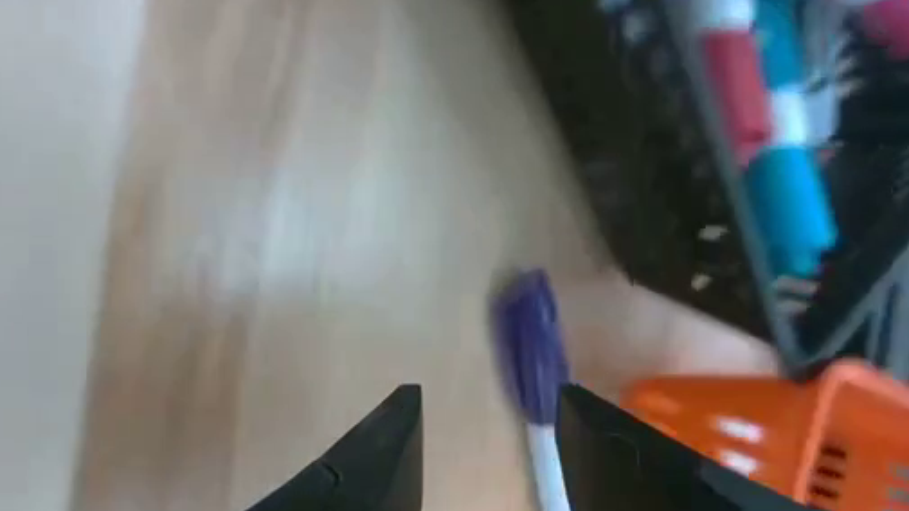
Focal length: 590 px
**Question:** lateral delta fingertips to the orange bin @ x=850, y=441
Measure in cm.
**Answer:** 13.0 centimeters right

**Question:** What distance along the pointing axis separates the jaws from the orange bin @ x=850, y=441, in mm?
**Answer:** 72 millimeters

